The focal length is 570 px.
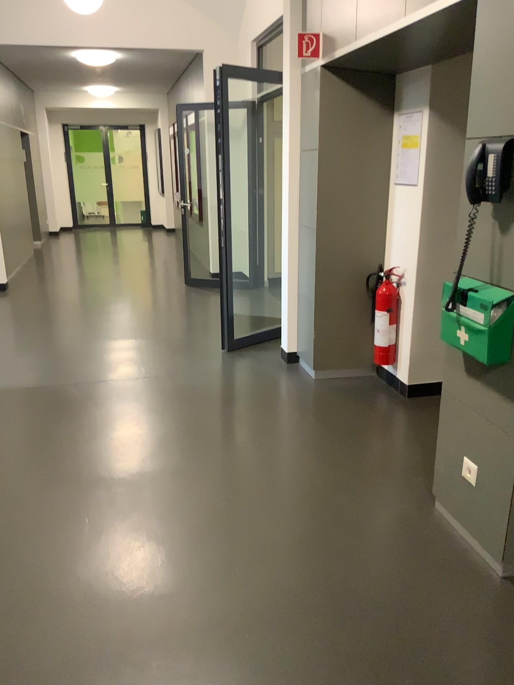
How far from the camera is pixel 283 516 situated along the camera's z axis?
253 cm

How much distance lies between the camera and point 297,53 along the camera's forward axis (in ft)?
11.8

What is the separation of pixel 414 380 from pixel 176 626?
241cm

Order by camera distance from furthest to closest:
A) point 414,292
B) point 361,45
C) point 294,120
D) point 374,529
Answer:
point 294,120
point 414,292
point 361,45
point 374,529

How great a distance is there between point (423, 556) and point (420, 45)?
2469 mm

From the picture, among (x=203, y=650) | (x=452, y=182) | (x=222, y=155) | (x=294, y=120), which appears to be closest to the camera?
(x=203, y=650)

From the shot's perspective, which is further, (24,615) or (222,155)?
(222,155)

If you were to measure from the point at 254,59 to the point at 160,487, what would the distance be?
3.55 m

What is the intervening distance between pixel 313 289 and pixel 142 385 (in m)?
1.38

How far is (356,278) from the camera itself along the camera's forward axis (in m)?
3.97

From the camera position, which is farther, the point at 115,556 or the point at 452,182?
the point at 452,182

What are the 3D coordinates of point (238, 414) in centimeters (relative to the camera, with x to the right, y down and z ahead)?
(-11, 50, 356)

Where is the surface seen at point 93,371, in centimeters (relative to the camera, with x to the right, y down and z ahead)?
(-121, 28, 427)

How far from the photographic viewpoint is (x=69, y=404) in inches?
147

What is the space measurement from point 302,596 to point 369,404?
6.03ft

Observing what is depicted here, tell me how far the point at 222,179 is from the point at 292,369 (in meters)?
1.58

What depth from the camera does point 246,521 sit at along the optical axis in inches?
98.2

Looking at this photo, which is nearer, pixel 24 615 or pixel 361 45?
pixel 24 615

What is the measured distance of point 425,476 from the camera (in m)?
2.85

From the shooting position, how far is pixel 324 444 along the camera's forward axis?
3188 millimetres

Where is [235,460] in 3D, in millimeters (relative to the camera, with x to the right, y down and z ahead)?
(-108, 663, 3018)

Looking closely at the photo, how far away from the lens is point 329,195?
380 cm

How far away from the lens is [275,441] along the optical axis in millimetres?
3219
